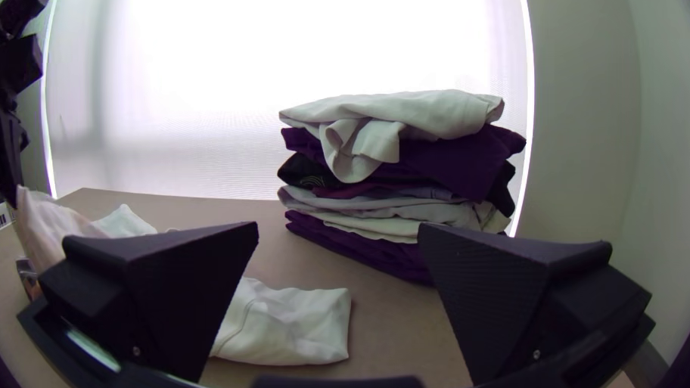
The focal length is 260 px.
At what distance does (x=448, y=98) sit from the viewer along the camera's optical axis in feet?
0.776

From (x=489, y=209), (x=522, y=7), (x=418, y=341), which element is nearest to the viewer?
(x=418, y=341)

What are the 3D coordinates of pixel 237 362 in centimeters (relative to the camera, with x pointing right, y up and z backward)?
(-9.4, -15.5, -18.3)

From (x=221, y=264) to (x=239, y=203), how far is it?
0.517 metres

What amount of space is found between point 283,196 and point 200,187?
1.271ft

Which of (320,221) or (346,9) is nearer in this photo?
(320,221)

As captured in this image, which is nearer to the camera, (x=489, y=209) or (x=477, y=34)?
(x=489, y=209)

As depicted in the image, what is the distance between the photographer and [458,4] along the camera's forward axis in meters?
0.510

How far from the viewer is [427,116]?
0.792 feet

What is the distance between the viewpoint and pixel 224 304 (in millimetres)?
77

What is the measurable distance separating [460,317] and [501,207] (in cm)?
22.2

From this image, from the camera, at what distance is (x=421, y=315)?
0.811 feet

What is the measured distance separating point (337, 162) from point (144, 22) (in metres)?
0.772

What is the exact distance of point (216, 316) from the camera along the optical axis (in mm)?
70

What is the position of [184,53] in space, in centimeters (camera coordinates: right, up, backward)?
(-43.6, 36.6, -52.5)

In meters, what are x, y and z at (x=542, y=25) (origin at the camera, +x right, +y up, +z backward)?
(0.552, 0.438, -0.440)

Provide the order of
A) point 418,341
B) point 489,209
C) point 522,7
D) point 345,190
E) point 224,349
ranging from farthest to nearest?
point 522,7 → point 345,190 → point 489,209 → point 418,341 → point 224,349

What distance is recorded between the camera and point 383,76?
0.578 m

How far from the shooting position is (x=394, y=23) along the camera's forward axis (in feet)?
1.741

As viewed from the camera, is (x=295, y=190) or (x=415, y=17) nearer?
(x=295, y=190)

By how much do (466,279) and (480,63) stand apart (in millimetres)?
703

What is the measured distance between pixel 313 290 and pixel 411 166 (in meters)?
0.181

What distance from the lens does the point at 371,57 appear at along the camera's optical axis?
0.561 m
